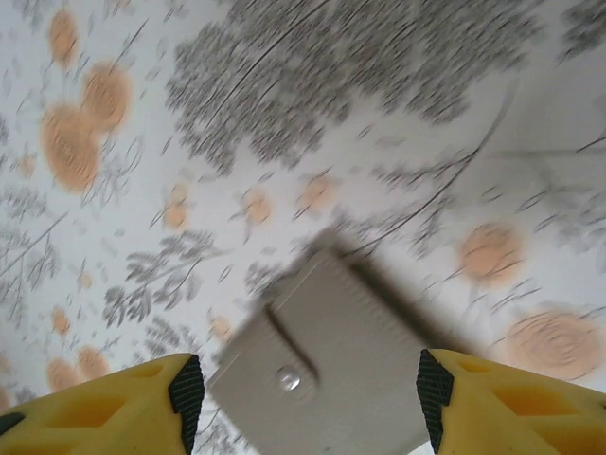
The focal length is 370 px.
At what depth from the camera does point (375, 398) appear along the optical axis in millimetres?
155

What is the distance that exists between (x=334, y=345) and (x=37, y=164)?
0.201 metres

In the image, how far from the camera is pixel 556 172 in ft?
0.376

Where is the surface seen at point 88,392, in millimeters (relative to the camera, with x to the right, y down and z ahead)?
(-42, 32, 71)

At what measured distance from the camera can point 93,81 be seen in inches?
7.20

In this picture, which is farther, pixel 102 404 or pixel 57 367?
pixel 57 367

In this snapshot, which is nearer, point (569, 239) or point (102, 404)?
point (102, 404)

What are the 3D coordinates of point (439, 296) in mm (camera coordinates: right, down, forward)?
(50, 26, 139)

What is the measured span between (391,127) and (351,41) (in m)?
0.033

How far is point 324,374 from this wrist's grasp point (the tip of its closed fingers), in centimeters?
7.2

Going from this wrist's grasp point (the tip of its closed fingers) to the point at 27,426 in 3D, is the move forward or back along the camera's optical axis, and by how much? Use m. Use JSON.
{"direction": "back", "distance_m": 0.033}

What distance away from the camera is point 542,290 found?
0.407 feet

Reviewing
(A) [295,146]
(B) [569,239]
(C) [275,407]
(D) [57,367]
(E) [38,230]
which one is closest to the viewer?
(B) [569,239]

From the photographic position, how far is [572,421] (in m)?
0.058

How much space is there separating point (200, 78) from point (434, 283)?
128 mm

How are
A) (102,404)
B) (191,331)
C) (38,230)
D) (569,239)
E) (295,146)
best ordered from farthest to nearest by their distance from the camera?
(38,230) > (191,331) > (295,146) > (569,239) > (102,404)

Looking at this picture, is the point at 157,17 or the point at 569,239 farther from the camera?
the point at 157,17

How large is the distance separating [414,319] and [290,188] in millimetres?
72

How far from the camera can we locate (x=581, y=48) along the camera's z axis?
105 mm

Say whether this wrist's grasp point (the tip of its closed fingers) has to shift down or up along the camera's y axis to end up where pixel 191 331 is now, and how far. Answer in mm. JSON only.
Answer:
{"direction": "down", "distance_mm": 20}

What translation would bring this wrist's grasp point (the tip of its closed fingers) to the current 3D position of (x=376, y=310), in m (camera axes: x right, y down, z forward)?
(0.026, -0.003, 0.050)

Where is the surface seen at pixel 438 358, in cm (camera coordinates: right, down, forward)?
(3.0, 2.9, 8.2)

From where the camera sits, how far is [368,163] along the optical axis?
0.138 metres

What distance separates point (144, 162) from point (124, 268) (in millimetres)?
65

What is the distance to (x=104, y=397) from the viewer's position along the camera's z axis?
2.77 inches

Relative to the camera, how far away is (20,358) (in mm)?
280

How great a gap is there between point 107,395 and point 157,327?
146 millimetres
